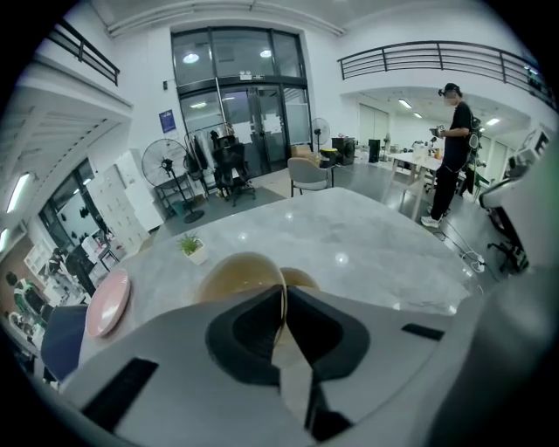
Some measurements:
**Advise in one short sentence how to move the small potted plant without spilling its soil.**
Grip the pot gently by its sides and keep it upright.

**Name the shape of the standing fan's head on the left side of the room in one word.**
Round

**At what distance from the camera does the grey chair at (307, 175) appear?**
4.1 ft

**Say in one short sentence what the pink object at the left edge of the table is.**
It is a pink plate.

